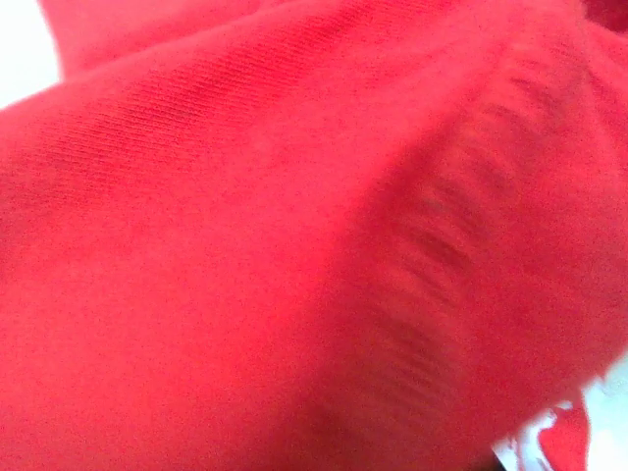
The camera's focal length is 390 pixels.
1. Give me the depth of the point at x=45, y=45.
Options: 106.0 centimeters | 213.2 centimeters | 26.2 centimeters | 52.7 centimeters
26.2 centimeters
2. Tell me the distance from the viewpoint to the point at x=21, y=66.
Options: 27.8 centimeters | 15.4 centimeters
27.8 centimeters
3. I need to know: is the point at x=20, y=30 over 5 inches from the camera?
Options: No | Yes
Yes
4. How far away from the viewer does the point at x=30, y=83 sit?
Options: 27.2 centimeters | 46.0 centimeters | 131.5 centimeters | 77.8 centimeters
27.2 centimeters
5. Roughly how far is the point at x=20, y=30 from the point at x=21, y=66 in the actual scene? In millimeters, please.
25 millimeters.
